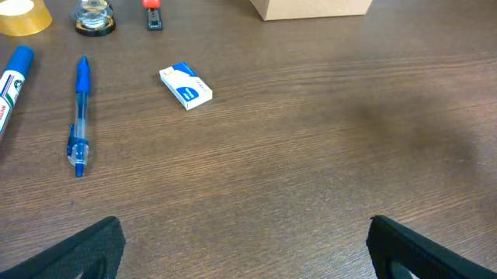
sideways alignment to the box at (x=190, y=89): Left: 5.8 cm.
lateral correction for the yellow tape roll at (x=23, y=24): Left: 24.9 cm.
tool tip to the yellow tape roll at (x=23, y=24) along axis: 23.3 cm.
the box at (x=190, y=89) forward separation from the jaw tips along the tool axis: 17.8 cm.
